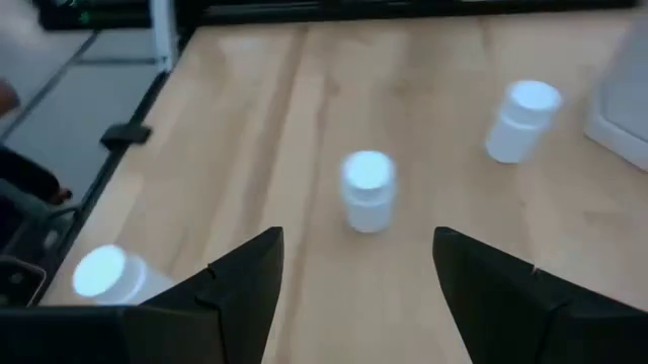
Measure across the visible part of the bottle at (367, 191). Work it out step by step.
True size ≈ 4.2 cm
Endpoints: (341, 193), (396, 190)
Size in pixels = √((396 - 341)² + (193 - 190)²) = 55 px
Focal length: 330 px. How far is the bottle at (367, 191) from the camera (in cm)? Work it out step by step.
Depth = focal length × true size / size in pixels = 330 × 4.2 / 55 = 25.2 cm
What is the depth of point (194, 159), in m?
0.361
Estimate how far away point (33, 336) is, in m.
0.034
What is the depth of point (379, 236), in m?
0.286
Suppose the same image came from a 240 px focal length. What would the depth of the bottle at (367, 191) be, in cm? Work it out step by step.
Depth = focal length × true size / size in pixels = 240 × 4.2 / 55 = 18.3 cm
